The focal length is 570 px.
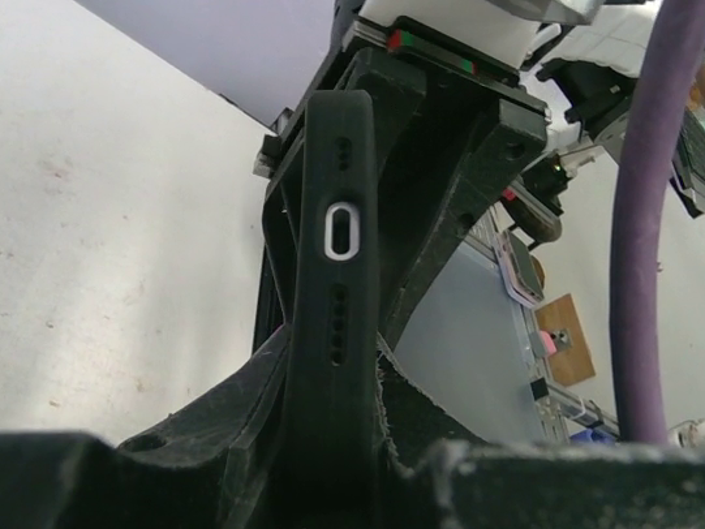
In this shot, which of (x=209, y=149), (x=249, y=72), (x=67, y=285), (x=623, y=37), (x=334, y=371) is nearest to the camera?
(x=334, y=371)

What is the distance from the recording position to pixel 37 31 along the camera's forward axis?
572mm

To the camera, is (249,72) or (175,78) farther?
(249,72)

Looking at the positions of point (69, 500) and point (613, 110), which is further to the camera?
point (613, 110)

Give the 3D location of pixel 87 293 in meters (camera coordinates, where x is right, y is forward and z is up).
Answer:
(-0.216, 0.457, -0.024)

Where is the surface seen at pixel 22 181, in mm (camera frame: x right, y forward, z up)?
(-276, 469, 69)

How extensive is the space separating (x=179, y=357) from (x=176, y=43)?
0.44 meters

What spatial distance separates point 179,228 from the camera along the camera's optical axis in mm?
565

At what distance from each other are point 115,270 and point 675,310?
2359 mm

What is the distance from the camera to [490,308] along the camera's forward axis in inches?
37.66

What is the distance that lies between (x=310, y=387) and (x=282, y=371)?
1.30 inches

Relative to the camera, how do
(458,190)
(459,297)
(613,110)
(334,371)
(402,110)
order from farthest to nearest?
1. (459,297)
2. (613,110)
3. (458,190)
4. (402,110)
5. (334,371)

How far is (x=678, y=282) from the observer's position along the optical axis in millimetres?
2320

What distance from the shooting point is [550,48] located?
288 millimetres

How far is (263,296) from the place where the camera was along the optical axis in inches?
23.40

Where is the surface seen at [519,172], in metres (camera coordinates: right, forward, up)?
(0.058, 0.198, 0.032)

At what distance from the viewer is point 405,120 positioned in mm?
178

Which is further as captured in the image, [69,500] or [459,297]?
[459,297]

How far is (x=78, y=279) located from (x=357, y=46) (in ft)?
1.20

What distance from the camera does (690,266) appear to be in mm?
2316

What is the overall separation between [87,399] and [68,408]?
15 mm

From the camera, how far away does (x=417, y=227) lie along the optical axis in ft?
0.69

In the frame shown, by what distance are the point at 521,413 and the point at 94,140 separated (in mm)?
676
